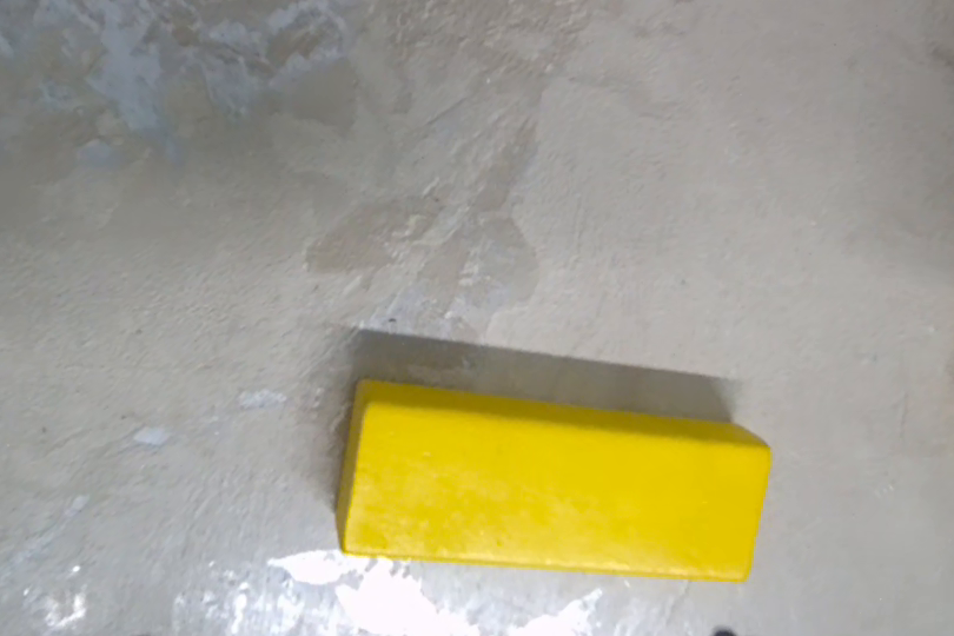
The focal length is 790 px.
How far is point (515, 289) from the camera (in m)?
0.174
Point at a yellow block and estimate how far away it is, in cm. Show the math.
Position in the image: (509, 482)
Endpoints: (347, 465), (758, 515)
Size in the image = sqrt((758 - 347)**2 + (515 - 465)**2) = 414 px
True size ~ 9.0 cm
Distance from the camera = focal length * true size / size in the image = 790 * 9.0 / 414 = 17.2 cm
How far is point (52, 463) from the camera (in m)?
0.157
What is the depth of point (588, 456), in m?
0.164
